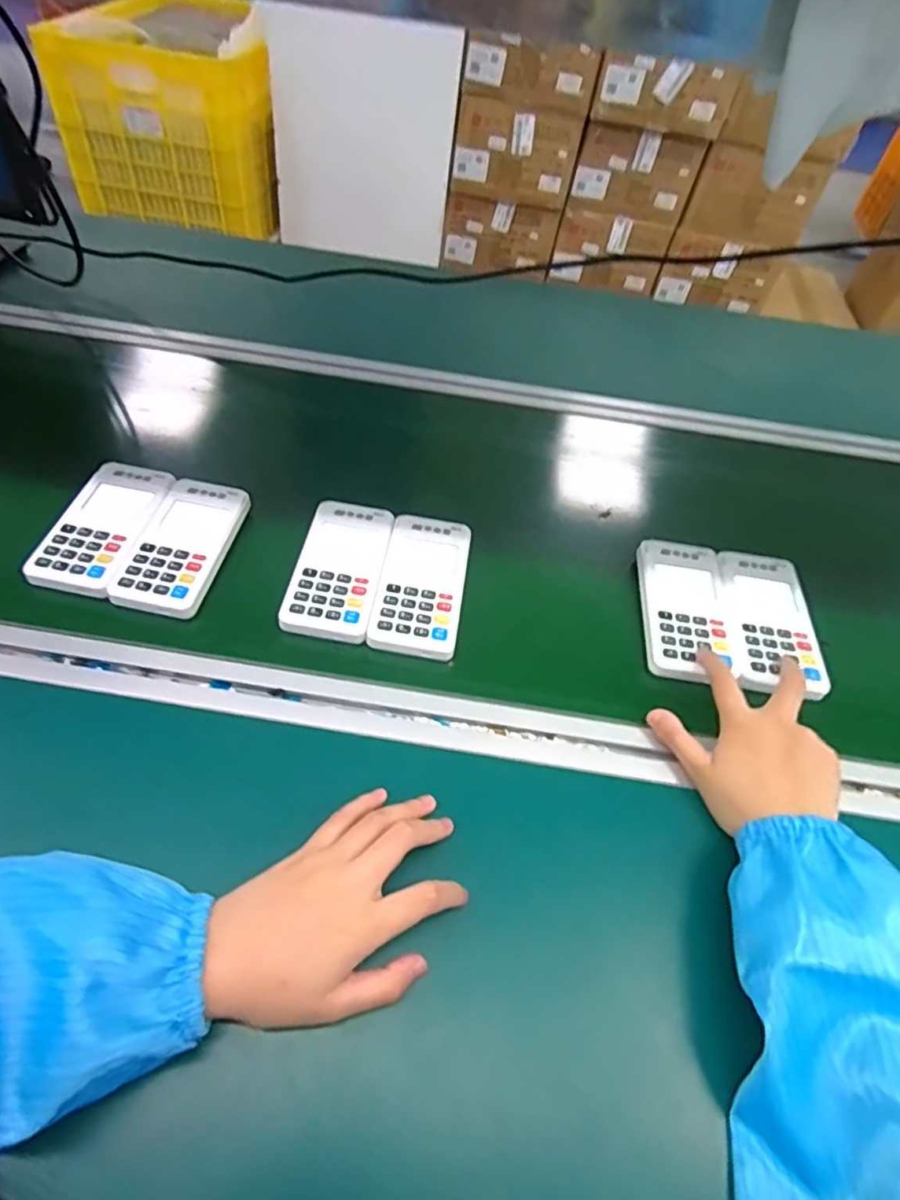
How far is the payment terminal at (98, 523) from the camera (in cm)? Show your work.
Edges: (133, 466), (59, 591)
Actual size ≈ 12.3 cm
Apparent size = sqrt((133 - 59)^2 + (591 - 466)^2) = 145 px
Focal length ≈ 620 px
Depth = focal length * actual size / apparent size = 620 * 12.3 / 145 = 52.6 cm
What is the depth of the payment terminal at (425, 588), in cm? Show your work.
Edges: (433, 519), (406, 655)
Actual size ≈ 11.7 cm
Apparent size = sqrt((433 - 406)^2 + (655 - 519)^2) = 139 px
Depth = focal length * actual size / apparent size = 620 * 11.7 / 139 = 52.2 cm
